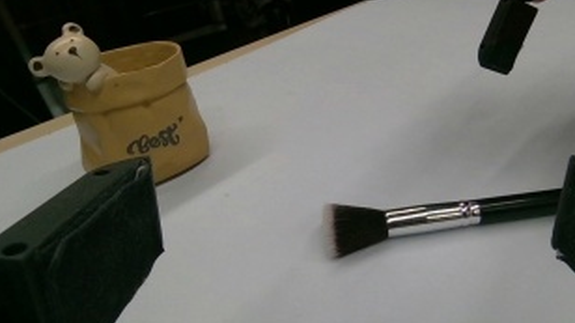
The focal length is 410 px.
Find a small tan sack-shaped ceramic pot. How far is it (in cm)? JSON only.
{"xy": [139, 114], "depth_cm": 24.6}
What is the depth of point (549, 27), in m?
0.45
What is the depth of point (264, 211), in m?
0.24
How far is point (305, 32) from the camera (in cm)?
54.3
